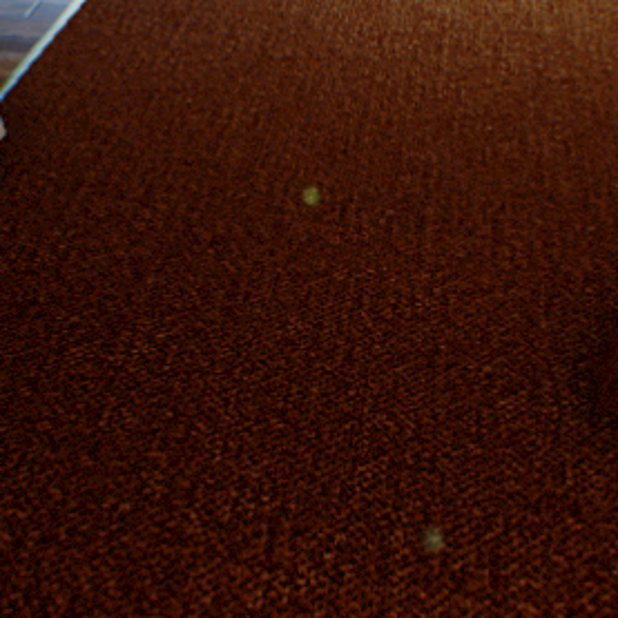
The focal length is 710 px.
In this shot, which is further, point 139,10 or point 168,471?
point 139,10

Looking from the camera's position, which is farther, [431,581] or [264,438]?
[264,438]

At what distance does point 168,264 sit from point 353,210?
0.59m

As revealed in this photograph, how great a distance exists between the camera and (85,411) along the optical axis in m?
1.75

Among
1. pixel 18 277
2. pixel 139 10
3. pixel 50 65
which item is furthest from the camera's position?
pixel 139 10

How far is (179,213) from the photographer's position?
2259 millimetres

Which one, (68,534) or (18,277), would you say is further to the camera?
(18,277)

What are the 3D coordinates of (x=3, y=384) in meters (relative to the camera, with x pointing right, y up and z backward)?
(-0.74, -0.19, -1.82)

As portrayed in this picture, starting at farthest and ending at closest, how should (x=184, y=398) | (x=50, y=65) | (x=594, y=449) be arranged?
1. (x=50, y=65)
2. (x=184, y=398)
3. (x=594, y=449)

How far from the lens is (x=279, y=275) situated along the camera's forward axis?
206cm

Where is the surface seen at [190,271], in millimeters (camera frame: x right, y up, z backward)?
(-329, 101, -2078)

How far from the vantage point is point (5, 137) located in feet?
8.40

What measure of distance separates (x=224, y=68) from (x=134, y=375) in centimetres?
152

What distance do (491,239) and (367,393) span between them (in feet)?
2.30

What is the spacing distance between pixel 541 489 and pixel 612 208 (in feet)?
3.56

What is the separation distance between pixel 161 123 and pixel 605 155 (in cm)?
155

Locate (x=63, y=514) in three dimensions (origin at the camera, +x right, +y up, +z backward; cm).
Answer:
(-52, -45, -156)

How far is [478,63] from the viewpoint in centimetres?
287

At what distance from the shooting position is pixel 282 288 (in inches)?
79.5

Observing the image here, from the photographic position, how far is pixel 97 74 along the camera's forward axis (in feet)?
9.32

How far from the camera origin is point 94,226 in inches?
87.5

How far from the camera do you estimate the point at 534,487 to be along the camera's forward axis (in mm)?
1561

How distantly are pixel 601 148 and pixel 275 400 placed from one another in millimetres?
1525
